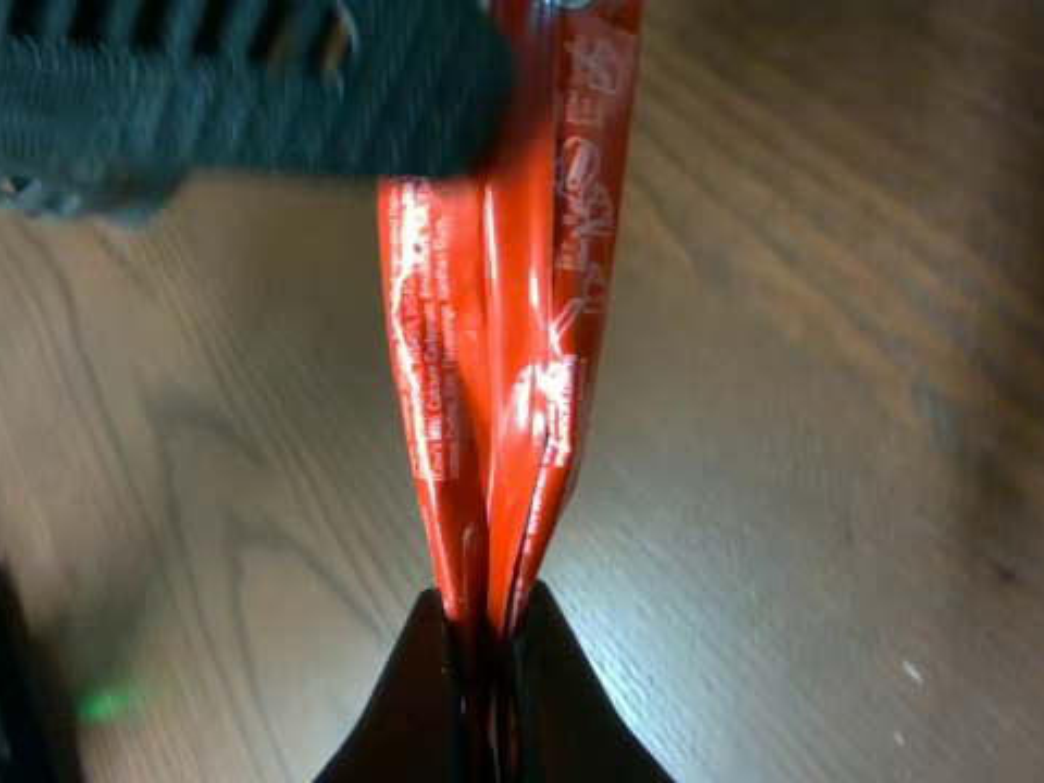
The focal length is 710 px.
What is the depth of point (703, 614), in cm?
22.1
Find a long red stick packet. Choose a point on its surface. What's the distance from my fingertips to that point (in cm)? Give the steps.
Where the fingertips would meet: at (468, 647), depth ≈ 9.5 cm
Long red stick packet: at (499, 240), depth ≈ 7.7 cm
Forward = object depth - fingertip depth = 7.7 - 9.5 = -1.8 cm
Right of the fingertips ≈ 0.3 cm
Down from the fingertips ≈ -5.1 cm
Total distance = sqrt(forward^2 + right^2 + down^2) = sqrt((-1.8)^2 + 0.3^2 + (-5.1)^2) = 5.4 cm
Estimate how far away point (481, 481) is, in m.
0.081
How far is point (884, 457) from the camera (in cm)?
20.5
